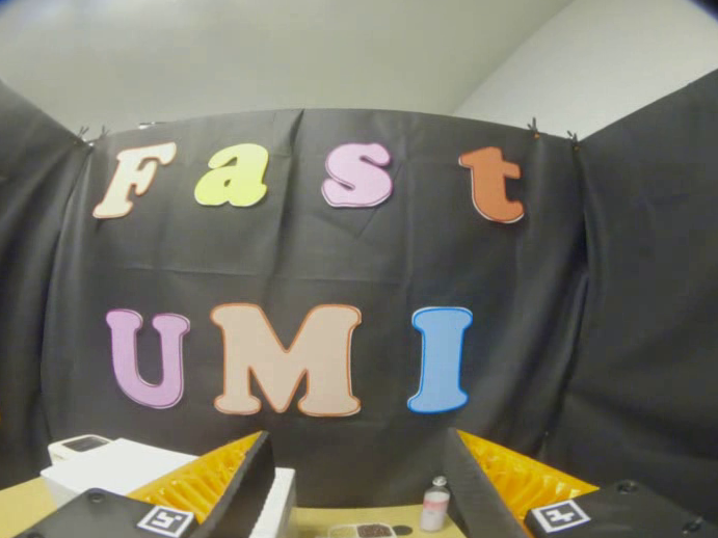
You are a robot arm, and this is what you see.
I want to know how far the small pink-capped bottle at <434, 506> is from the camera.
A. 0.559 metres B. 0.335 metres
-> A
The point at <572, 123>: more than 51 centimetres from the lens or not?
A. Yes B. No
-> A
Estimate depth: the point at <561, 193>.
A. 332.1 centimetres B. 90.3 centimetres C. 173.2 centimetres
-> B
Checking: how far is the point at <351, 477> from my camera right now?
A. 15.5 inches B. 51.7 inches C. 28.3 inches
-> C
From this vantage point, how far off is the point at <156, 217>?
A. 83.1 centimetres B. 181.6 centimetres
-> A
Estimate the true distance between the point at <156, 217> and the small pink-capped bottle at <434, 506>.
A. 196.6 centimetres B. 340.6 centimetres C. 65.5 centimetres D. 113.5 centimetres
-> D
